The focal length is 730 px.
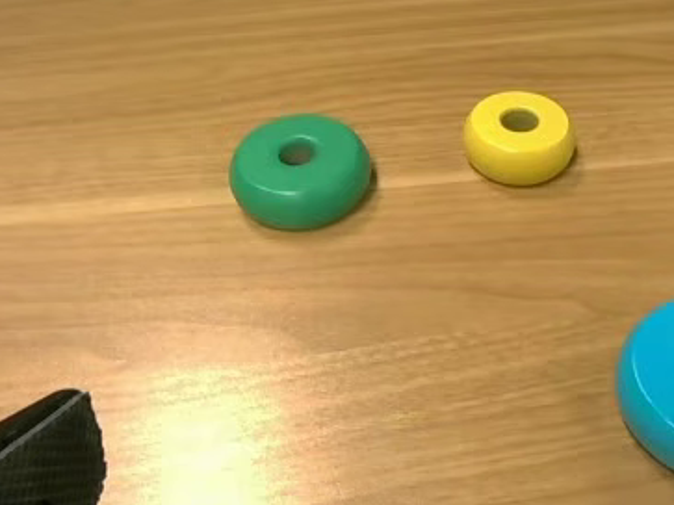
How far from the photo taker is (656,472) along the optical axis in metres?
0.214

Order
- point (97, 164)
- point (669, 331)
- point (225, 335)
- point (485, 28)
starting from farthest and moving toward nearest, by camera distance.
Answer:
point (485, 28), point (97, 164), point (225, 335), point (669, 331)

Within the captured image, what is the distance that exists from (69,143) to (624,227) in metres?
0.251

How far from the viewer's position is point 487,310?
0.857 feet

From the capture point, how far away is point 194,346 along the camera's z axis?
0.265 metres

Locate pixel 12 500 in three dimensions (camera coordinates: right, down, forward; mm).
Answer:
(-29, 22, 73)

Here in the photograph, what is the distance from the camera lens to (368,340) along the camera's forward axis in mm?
258

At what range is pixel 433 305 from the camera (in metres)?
0.266

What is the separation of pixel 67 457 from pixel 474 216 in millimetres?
232

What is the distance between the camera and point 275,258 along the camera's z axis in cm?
28.9

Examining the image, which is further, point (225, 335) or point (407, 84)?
point (407, 84)

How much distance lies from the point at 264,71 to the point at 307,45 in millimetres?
32

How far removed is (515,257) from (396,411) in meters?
0.079

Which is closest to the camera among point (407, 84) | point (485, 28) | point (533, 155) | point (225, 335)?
point (225, 335)

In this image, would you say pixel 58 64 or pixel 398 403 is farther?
pixel 58 64

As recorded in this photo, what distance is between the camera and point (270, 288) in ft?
0.915

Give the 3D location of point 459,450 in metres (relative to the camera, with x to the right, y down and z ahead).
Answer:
(0.038, 0.061, 0.227)

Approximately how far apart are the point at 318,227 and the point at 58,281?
9.9cm

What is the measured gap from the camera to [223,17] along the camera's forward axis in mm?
421

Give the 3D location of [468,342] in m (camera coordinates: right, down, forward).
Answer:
(0.046, 0.031, 0.254)

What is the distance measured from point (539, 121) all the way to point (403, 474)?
159 millimetres

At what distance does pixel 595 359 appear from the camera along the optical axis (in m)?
0.243

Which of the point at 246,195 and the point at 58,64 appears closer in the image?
the point at 246,195
